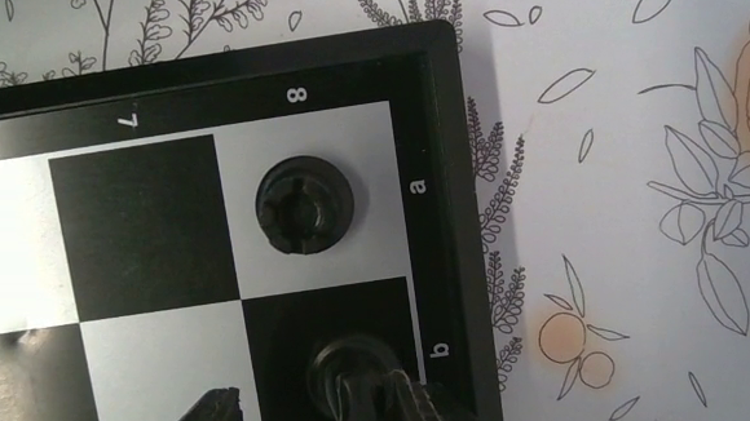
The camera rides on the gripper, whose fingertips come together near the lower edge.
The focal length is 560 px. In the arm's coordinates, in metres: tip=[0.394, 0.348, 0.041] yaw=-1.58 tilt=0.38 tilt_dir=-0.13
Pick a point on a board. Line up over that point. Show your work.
Board: at (31, 280)
Spot straight below the gripper: (329, 417)
Offset right in the image ≈ -0.056 m
Offset up in the image ≈ 0.022 m
Image right, in the arm's axes = (cos(yaw), sin(yaw)) = (cos(-1.58), sin(-1.58)) = (-0.009, -1.000)
Image up, in the arm's axes = (-sin(yaw), cos(yaw)) = (1.000, -0.009)
Move = offset right × image right + offset up × image up = -0.056 × (-0.009, -1.000) + 0.022 × (1.000, -0.009) = (0.023, 0.056) m
Target = tip + move = (0.394, 0.348) + (0.023, 0.056) = (0.417, 0.404) m
Length of the move = √(0.023² + 0.056²) = 0.061 m
Lined up before moving (within 0.02 m)? 0.061 ≥ 0.02, so no
